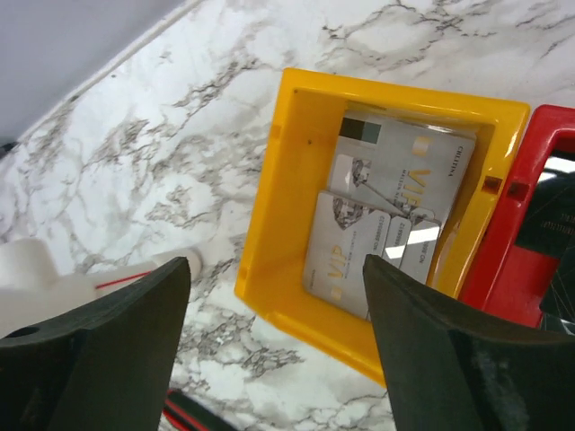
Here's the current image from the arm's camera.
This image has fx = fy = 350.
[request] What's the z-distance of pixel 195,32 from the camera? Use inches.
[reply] roughly 12.7 inches
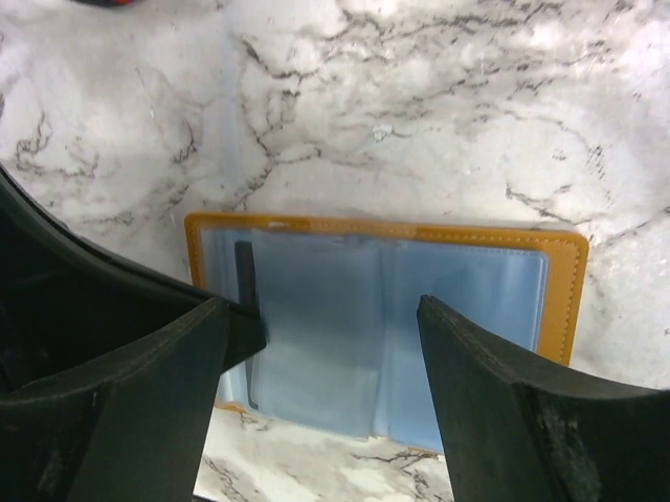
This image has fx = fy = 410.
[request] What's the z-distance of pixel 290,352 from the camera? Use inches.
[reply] roughly 7.0 inches
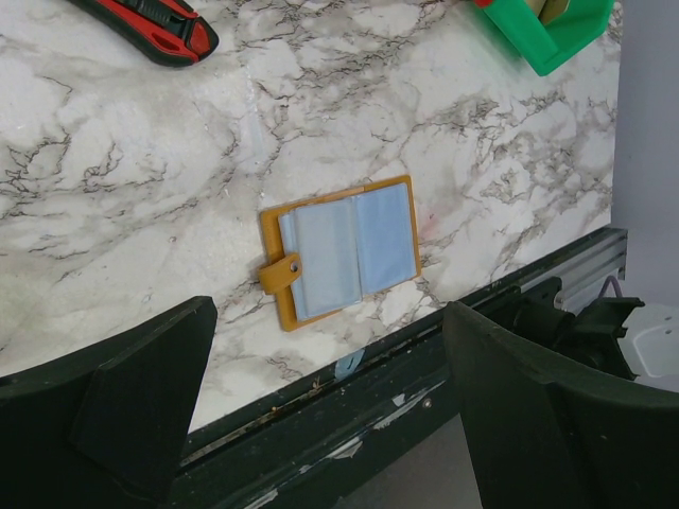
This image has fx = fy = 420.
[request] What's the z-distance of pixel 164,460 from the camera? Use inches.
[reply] roughly 4.3 inches
